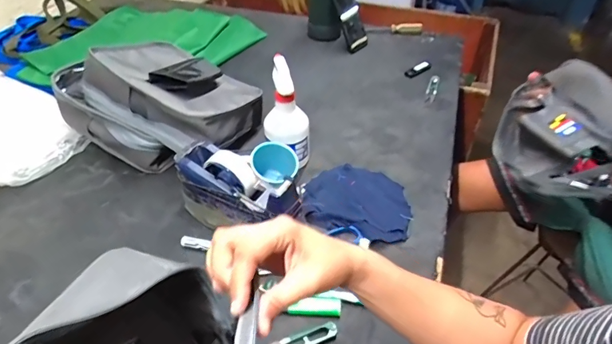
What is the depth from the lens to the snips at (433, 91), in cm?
92.5
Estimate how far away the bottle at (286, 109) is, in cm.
67.6
